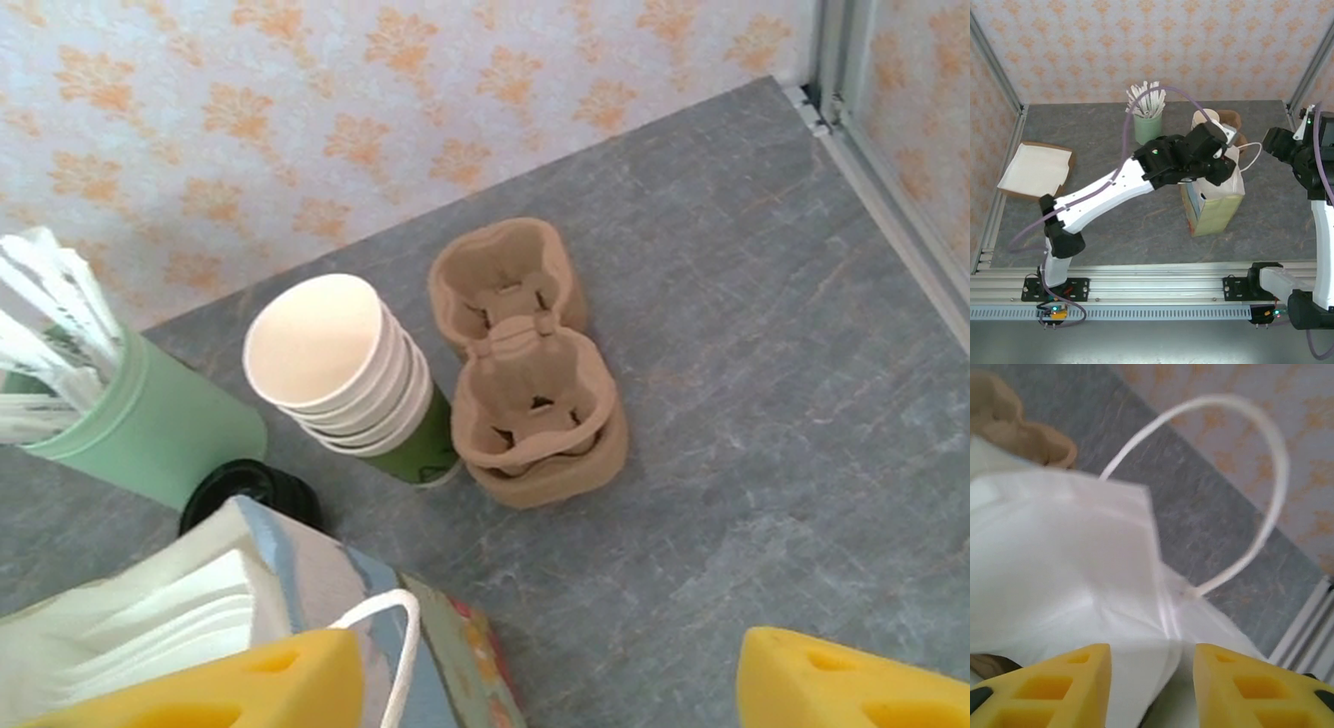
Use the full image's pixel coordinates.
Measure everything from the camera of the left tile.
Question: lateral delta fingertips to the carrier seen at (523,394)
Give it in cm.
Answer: 1.6 cm left

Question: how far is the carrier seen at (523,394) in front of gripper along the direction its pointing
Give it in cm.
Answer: approx. 34.8 cm

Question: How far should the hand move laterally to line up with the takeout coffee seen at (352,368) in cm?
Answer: 11.4 cm left

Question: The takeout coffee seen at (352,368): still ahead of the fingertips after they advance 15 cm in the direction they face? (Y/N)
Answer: Y

